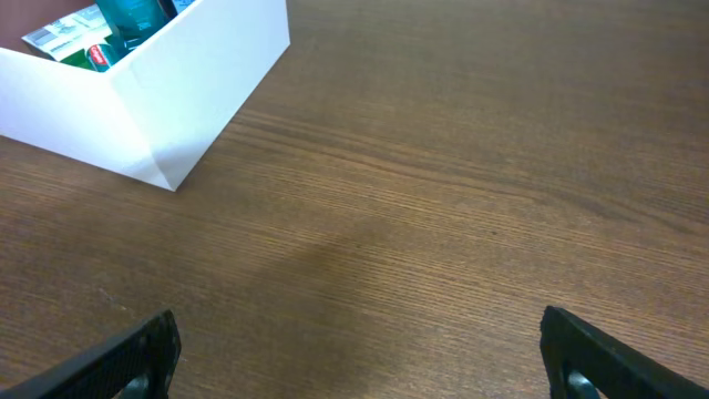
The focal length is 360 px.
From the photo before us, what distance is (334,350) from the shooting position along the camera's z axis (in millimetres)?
188

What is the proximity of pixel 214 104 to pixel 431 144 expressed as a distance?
0.536ft

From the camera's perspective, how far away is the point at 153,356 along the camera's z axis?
0.08 m

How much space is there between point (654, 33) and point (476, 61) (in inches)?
8.69

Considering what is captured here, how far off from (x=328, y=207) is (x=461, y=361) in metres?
0.12

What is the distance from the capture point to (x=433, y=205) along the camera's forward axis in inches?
9.64

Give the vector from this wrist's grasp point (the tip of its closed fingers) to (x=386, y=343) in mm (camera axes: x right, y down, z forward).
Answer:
(19, 42, 96)

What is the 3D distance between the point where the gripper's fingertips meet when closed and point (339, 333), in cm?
10.5

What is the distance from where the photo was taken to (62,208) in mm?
232

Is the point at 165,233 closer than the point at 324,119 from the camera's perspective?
Yes

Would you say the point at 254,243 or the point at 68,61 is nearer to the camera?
the point at 254,243

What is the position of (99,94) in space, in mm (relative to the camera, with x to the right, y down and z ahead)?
(-127, -52, 179)

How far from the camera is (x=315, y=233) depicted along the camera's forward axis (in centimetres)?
22.8

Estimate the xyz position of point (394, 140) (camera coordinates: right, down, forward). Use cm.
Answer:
(3.4, -4.5, 27.9)

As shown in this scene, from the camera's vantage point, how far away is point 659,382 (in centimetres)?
6.0

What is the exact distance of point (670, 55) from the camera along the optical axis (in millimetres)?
367

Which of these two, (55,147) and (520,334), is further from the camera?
(55,147)

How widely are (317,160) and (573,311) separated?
0.19 metres

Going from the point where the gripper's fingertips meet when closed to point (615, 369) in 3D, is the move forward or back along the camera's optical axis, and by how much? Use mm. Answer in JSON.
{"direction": "back", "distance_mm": 27}

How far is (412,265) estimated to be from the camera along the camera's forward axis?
0.715 ft

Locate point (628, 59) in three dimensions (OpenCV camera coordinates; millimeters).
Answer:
(282, -141, 361)

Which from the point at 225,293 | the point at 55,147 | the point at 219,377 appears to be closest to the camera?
the point at 219,377

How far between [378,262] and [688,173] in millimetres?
253

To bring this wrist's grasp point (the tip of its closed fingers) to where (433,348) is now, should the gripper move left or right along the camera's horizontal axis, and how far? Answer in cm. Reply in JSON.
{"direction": "right", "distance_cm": 4.4}

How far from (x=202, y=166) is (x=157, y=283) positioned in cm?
8.8

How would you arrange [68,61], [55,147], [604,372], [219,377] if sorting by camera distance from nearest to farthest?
[604,372] → [219,377] → [55,147] → [68,61]

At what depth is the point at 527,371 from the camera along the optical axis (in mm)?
185
